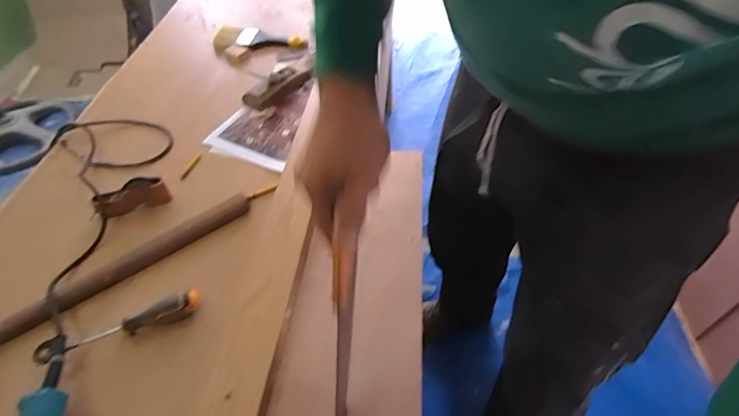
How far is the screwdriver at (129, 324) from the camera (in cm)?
55.5
